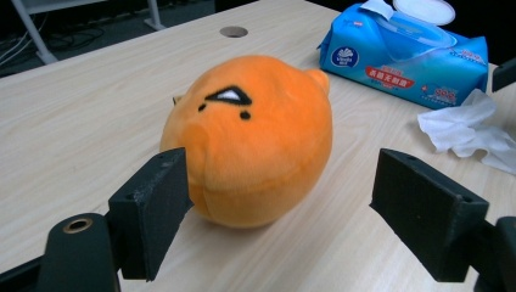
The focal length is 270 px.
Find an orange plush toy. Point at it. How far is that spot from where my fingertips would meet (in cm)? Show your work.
Where the fingertips would meet: at (280, 163), depth ≈ 11.4 cm
Orange plush toy: at (250, 121), depth ≈ 14.8 cm
Ahead = object depth - fingertip depth = 14.8 - 11.4 = 3.4 cm
Right of the fingertips ≈ -1.4 cm
Down from the fingertips ≈ -2.2 cm
Straight-line distance = √(ahead² + right² + down²) = √(3.4² + (-1.4)² + (-2.2)²) = 4.3 cm
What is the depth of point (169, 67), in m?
0.374
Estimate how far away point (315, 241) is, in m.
0.208
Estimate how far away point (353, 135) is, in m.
0.297
